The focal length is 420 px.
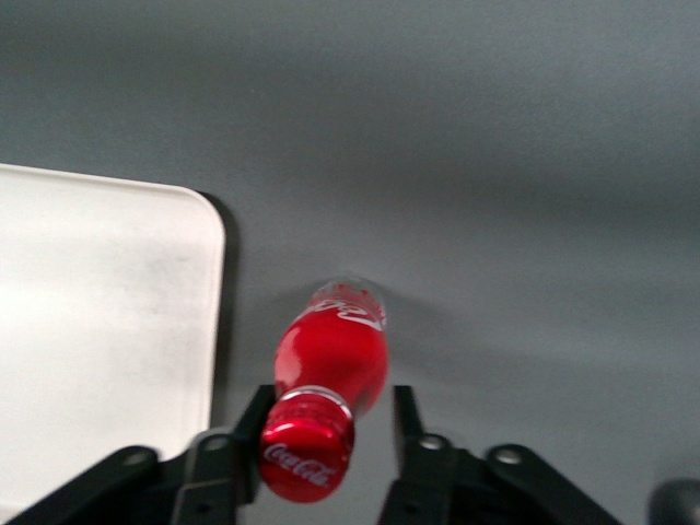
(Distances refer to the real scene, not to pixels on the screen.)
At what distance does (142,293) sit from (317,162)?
0.15 m

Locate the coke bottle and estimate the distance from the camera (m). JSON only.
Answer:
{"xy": [328, 366], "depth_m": 0.147}

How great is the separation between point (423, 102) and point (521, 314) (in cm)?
16.0

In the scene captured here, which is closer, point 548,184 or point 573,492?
point 573,492

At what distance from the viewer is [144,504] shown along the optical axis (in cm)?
9.6

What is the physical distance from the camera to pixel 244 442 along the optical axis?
0.376 ft

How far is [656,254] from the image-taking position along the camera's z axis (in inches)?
11.30

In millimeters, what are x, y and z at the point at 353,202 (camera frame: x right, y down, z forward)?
(-1, -41, 287)

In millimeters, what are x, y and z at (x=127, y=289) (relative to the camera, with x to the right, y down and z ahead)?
(-161, 19, 296)

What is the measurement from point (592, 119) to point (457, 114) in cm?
9.0

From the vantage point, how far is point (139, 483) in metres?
0.10

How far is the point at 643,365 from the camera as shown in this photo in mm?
296

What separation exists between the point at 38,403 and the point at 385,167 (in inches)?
12.00

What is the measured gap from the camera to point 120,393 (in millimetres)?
305

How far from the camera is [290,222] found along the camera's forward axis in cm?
28.9

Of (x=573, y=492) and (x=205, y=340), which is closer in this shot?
(x=573, y=492)

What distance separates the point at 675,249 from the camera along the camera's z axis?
28.6 centimetres
